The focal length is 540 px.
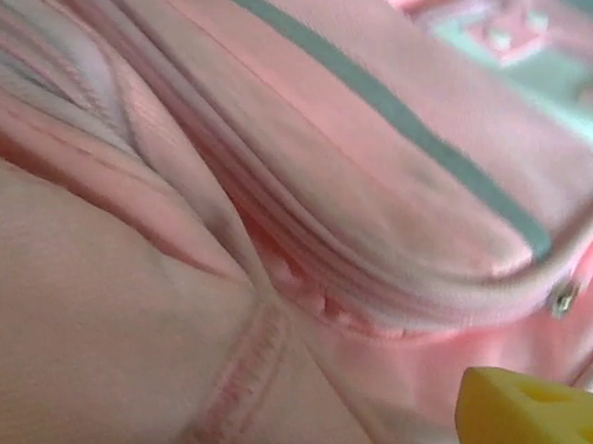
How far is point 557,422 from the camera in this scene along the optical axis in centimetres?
7.6

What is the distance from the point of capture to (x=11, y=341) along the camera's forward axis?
69 millimetres

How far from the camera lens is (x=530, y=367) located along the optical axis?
0.170 metres

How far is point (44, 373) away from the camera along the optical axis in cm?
6.9

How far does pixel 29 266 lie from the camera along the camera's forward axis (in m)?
0.074

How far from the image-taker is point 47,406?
0.068 metres
